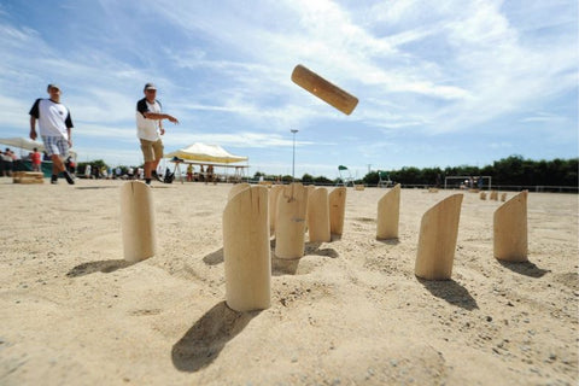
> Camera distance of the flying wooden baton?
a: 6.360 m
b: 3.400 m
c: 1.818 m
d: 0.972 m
d
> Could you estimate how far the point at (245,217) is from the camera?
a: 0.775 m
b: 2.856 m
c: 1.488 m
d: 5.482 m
a
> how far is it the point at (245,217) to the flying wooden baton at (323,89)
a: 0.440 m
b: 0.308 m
a
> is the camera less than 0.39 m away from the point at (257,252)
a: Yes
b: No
b
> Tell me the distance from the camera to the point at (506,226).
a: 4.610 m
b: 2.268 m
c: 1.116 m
c
